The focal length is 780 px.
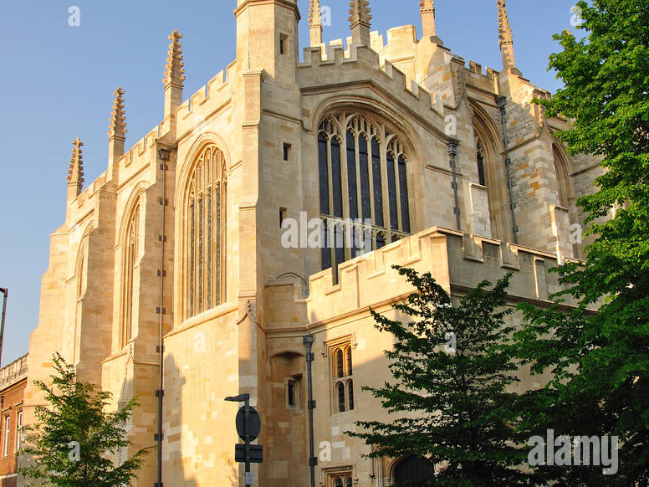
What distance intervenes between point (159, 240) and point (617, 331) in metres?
21.1

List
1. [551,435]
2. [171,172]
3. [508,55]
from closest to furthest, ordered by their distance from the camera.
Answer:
[551,435], [171,172], [508,55]

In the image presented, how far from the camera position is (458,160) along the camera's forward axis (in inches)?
1152

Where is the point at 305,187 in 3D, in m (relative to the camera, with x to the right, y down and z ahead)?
(-0.62, -1.81, 25.58)

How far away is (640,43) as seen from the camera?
14.7m

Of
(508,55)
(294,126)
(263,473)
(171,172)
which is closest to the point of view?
(263,473)

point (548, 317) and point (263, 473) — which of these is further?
point (263, 473)

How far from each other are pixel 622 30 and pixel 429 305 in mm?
6807

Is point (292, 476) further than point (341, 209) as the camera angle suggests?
No

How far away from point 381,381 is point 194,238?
12272 millimetres

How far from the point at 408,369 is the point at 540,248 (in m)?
19.4

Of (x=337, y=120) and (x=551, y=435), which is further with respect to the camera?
(x=337, y=120)

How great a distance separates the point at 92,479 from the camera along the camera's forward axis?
20593 millimetres

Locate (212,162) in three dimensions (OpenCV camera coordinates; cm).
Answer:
(-415, -296, 2884)

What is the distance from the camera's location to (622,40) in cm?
1504

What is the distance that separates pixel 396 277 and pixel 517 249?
370 centimetres

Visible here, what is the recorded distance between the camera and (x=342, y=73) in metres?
27.4

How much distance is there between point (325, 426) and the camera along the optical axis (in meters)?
20.9

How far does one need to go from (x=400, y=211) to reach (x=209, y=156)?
736cm

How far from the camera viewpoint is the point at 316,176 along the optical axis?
84.8ft

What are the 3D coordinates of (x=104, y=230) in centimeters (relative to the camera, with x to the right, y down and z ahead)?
(-1006, -58, 3560)

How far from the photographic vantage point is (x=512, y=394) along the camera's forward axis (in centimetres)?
1334

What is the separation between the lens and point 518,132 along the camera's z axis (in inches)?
1348
